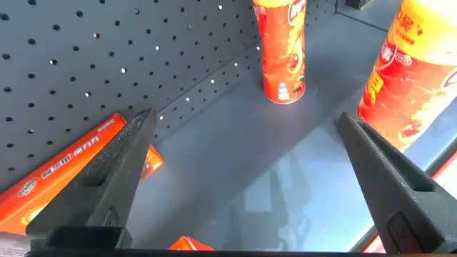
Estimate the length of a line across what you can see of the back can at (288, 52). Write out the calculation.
Actual span ≈ 5.7 cm
Opposite edges: (262, 52), (305, 52)
Apparent span = 305 − 262 = 43 px
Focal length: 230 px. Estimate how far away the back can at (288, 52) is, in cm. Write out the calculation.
Distance from the camera = focal length × actual span ÷ apparent span = 230 × 5.7 ÷ 43 = 30.5 cm
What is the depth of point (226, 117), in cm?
37.8
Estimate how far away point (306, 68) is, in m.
0.400
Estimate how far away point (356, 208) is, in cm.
26.7
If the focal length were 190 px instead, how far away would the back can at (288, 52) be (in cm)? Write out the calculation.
Distance from the camera = focal length × actual span ÷ apparent span = 190 × 5.7 ÷ 43 = 25.2 cm
